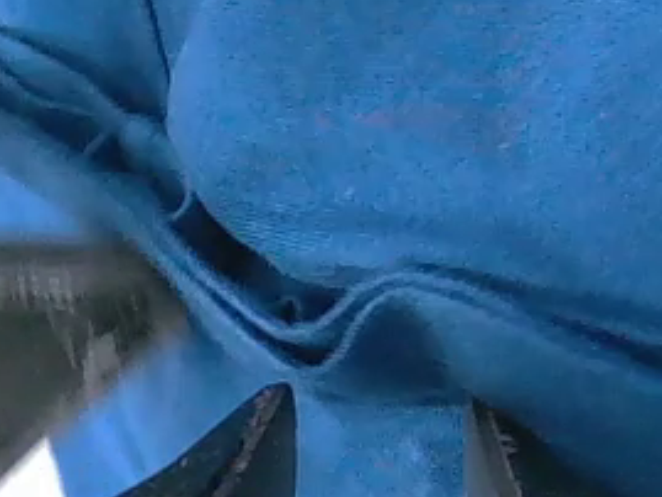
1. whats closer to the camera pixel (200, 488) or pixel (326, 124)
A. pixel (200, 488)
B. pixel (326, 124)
A. pixel (200, 488)
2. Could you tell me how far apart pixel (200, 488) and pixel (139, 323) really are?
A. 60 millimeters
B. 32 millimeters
A. 60 millimeters
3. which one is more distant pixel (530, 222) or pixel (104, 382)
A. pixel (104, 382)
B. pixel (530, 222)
A. pixel (104, 382)
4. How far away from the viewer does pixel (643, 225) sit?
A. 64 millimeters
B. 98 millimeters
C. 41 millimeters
B. 98 millimeters
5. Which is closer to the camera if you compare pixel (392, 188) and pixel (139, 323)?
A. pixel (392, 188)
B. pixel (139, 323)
A. pixel (392, 188)
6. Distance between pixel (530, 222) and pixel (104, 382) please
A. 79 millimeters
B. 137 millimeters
A. 79 millimeters
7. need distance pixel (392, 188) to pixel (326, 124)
12 millimeters
